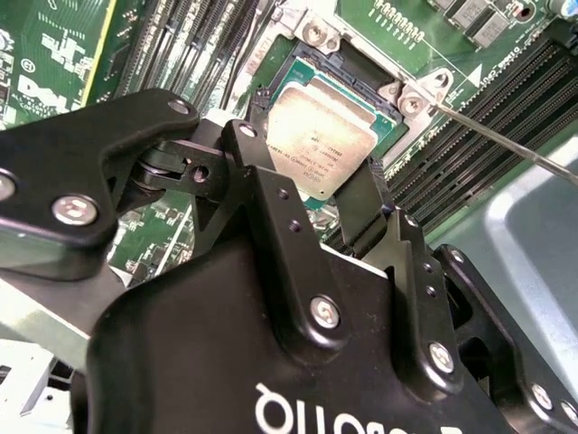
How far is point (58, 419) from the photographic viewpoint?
0.169 m

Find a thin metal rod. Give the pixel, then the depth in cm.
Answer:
[502,140], 10.6 cm

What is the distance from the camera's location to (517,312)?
13.8 centimetres

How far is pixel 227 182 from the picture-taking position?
0.114 m

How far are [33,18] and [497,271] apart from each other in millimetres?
209

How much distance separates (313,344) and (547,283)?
4.72 inches

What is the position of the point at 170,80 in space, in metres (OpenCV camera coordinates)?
(-0.046, -0.053, 0.140)

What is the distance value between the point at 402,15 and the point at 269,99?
0.181ft

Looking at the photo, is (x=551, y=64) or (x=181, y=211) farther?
(x=181, y=211)

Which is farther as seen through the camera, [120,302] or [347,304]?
[347,304]

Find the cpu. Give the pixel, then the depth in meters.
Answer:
[321,136], 0.144 meters

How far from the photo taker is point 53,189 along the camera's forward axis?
6.3 centimetres

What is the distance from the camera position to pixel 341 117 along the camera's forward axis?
5.49 inches

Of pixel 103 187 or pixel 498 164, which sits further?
pixel 498 164

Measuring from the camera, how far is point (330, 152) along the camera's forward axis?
0.148 meters

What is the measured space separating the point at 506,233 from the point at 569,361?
5.9cm

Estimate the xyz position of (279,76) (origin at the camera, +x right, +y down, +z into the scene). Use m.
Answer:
(-0.003, -0.053, 0.137)

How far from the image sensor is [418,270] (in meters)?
0.098

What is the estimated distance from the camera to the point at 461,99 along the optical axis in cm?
14.1
